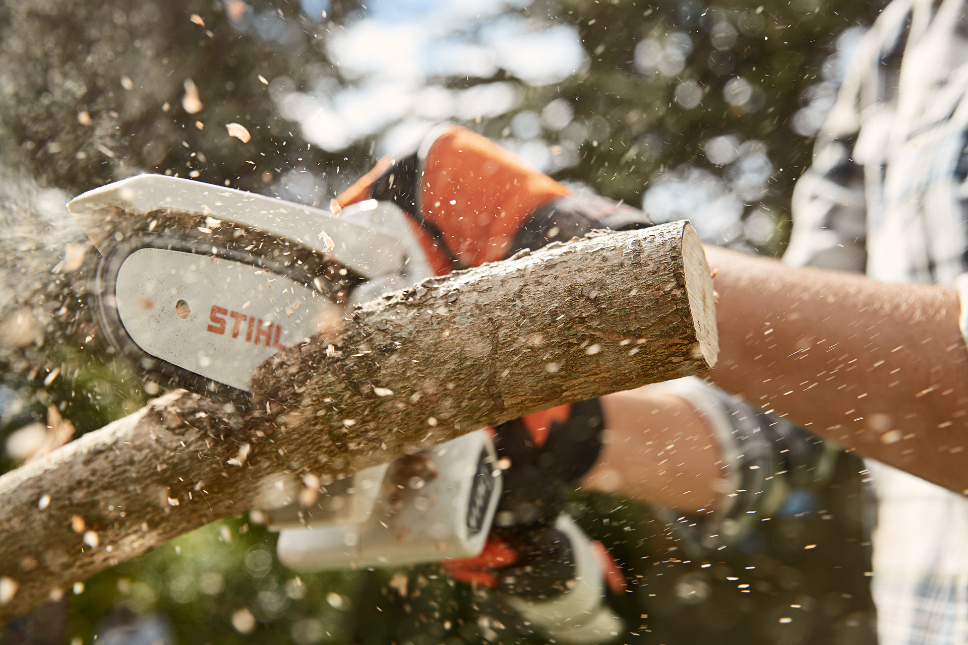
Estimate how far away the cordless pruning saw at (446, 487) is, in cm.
64.1
